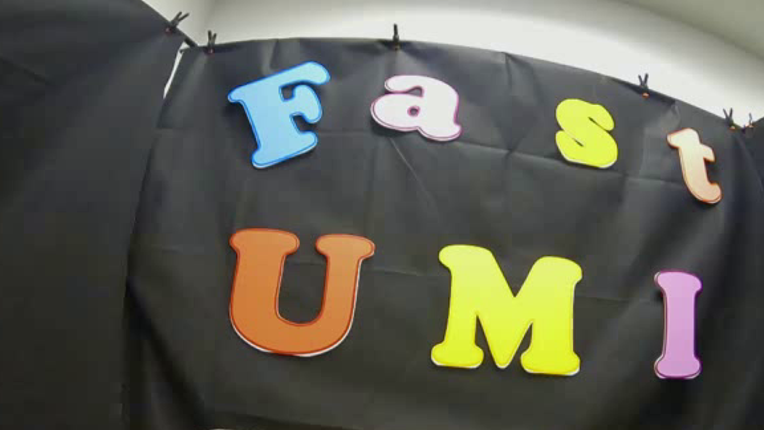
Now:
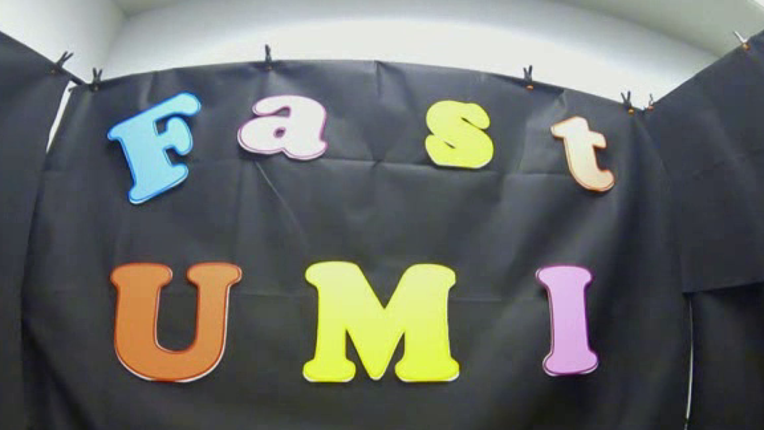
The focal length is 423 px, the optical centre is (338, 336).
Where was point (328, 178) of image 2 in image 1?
[462, 162]
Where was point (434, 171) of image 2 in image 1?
[563, 166]
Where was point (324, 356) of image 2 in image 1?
[453, 340]
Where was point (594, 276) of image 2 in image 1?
[703, 285]
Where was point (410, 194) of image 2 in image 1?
[541, 186]
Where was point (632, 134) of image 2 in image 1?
[734, 151]
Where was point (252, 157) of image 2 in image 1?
[386, 132]
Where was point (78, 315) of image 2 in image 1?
[191, 278]
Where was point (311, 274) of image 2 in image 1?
[444, 255]
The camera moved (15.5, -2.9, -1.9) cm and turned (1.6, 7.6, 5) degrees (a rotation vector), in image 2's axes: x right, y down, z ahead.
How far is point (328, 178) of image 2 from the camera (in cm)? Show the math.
In image 1: (462, 162)
Lens distortion: too large to triangulate
Depth by eye ≈ 93.3 cm
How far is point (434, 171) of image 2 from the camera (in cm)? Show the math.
In image 1: (563, 166)
Lens distortion: too large to triangulate
Depth by eye ≈ 94.5 cm
